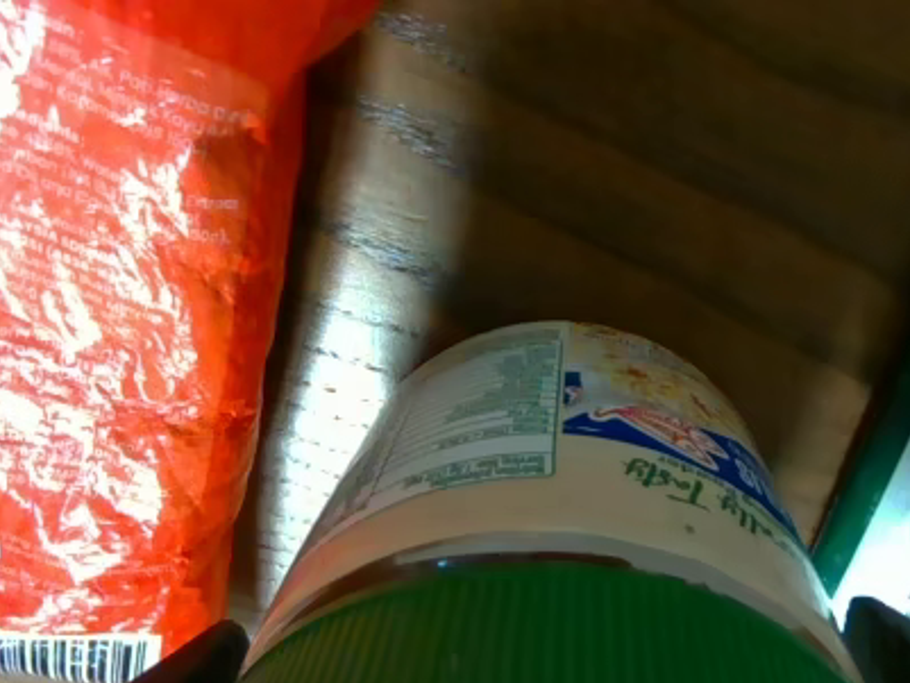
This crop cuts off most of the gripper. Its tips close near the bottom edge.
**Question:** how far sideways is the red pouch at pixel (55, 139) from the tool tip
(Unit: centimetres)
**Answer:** 4.9 to the left

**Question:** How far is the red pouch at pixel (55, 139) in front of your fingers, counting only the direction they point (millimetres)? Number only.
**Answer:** 8

